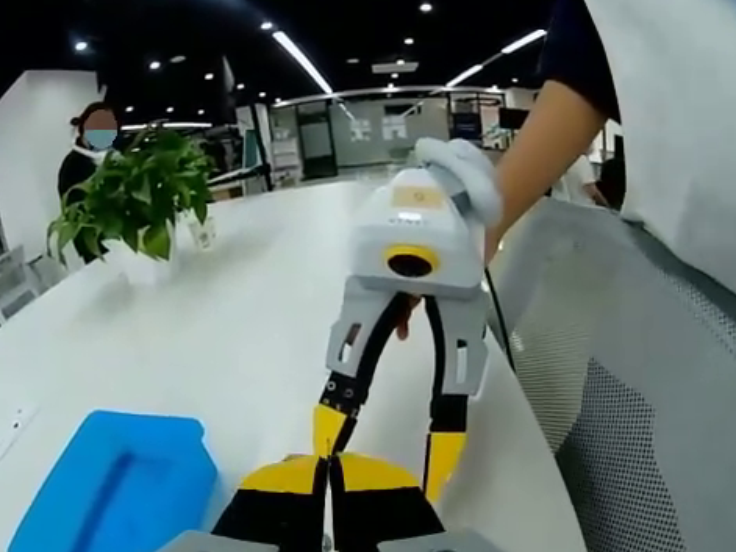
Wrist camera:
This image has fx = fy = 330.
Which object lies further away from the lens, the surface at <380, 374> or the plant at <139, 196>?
the plant at <139, 196>
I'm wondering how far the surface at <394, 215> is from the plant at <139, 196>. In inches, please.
around 20.1 inches
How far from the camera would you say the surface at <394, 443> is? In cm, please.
around 23.0 centimeters
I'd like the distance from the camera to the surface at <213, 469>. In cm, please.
around 19.6 centimeters
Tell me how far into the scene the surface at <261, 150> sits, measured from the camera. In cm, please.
around 186.1 centimeters
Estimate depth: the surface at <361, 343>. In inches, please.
around 7.9 inches
